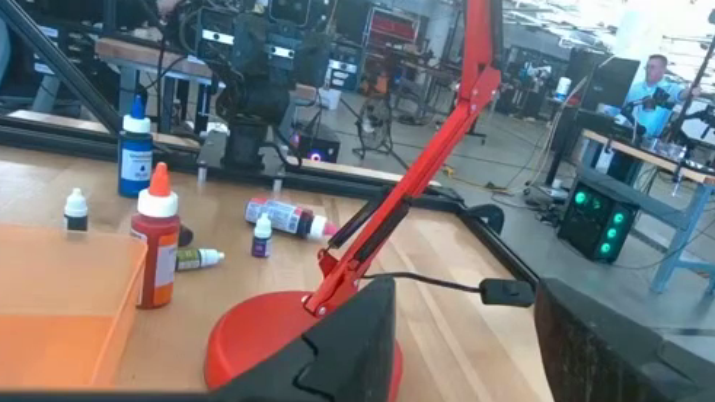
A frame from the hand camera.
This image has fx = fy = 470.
**what's the side-to-side gap from the fingers to the small dropper bottles at [77, 214]
Reply in plain English.**
Probably 278 mm left.

**The small dropper bottles at [77, 214]: how far in front of the fingers, along the direction the hand points? Reply in plain English.**
Around 251 mm forward.

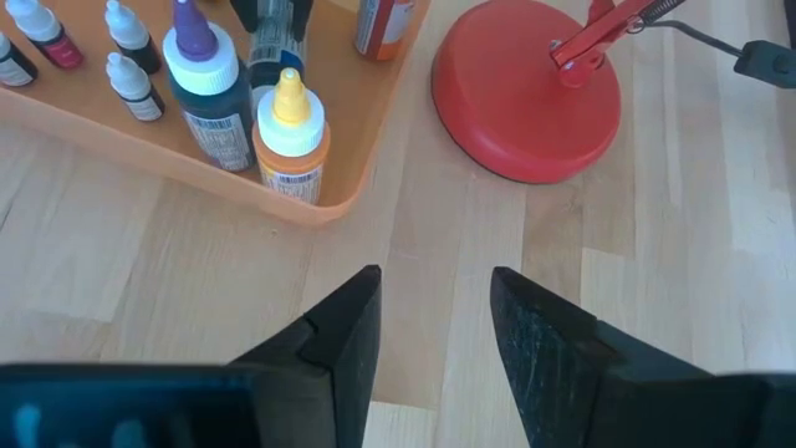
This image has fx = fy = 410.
**what's the side-to-side gap from the fingers to the purple-capped bottle at [199, 75]
Reply in plain English.**
Probably 92 mm left.

**The purple-capped bottle at [199, 75]: how far in front of the fingers, along the direction the hand points? Reply in plain English.**
Around 79 mm forward.

